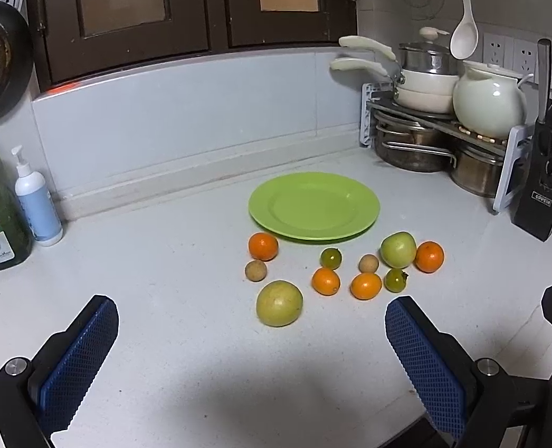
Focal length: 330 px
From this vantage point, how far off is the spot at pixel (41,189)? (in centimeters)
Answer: about 43.9 centimeters
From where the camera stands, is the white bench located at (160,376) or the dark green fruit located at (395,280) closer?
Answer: the white bench
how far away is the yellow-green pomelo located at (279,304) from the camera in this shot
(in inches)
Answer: about 13.1 inches
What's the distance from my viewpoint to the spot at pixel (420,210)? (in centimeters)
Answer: about 54.3 centimeters
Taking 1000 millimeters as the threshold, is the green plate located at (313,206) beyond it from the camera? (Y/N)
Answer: N
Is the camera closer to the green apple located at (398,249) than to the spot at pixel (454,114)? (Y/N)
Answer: Y
